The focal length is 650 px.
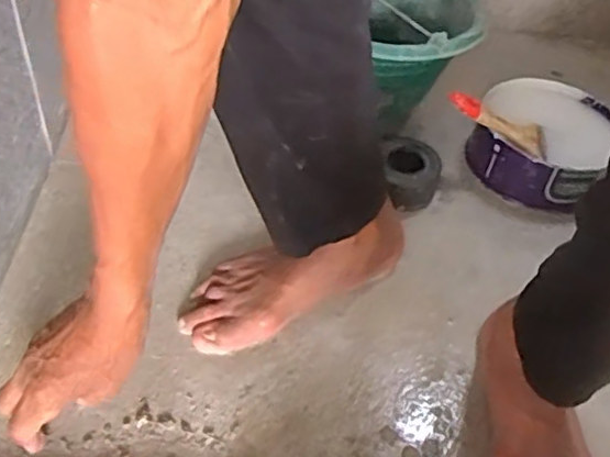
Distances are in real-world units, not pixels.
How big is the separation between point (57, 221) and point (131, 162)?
377 mm

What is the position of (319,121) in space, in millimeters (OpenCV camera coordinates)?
(10, -76, 463)

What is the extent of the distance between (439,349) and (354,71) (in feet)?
0.98

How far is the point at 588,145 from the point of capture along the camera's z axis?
0.83 metres

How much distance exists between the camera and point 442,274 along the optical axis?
2.278 ft

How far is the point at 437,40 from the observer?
660 millimetres

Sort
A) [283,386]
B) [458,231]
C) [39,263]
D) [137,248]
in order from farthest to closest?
[458,231], [39,263], [283,386], [137,248]

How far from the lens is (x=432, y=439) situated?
56.0cm

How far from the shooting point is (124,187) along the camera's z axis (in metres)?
0.36

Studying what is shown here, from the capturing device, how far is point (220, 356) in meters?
0.60

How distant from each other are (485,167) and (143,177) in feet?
1.74

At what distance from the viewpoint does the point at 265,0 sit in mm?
381

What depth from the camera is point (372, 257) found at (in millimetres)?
642

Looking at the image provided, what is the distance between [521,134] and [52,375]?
0.57m

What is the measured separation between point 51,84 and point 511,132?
1.731ft

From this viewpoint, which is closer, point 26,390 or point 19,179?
point 26,390

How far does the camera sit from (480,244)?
0.72 metres

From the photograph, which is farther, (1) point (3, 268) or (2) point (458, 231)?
(2) point (458, 231)

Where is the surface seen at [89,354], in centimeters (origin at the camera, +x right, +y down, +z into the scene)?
(-15.0, 8.8, 45.4)

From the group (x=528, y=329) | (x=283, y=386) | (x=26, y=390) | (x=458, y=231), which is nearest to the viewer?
(x=26, y=390)

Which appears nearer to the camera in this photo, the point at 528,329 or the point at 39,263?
the point at 528,329

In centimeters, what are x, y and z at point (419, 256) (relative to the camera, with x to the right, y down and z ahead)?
(12.3, 3.0, 70.8)

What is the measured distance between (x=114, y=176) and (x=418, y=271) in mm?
416
